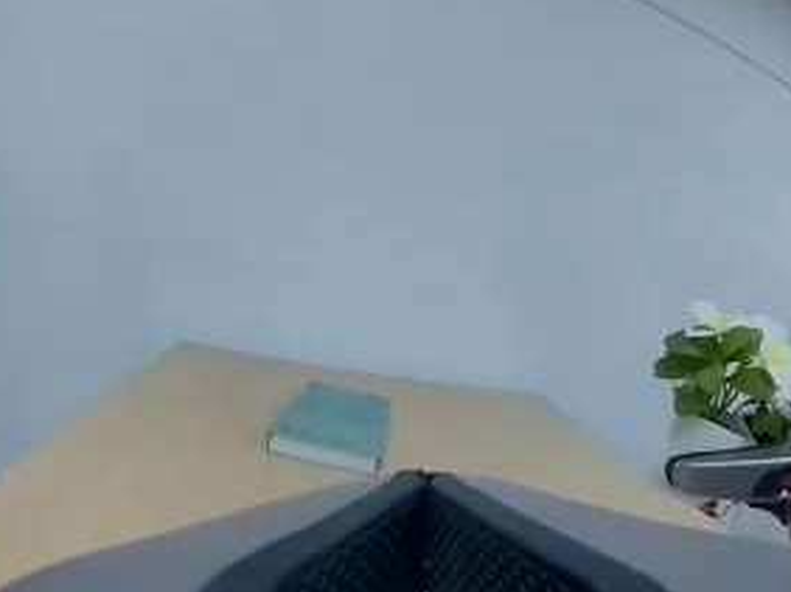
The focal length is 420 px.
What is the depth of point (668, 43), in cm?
122.4
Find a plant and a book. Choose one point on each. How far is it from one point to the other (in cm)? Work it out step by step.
Plant: pixel (733, 371), depth ~ 25.3 cm
Book: pixel (329, 425), depth ~ 64.3 cm
Gap across the image ~ 39.4 cm
Depth gap = 64.3 - 25.3 = 39.0 cm
Total distance = sqrt(gap across the image**2 + depth gap**2) = sqrt(39.4**2 + 39.0**2) = 55.4 cm
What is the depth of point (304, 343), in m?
1.08
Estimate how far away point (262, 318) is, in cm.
105.9
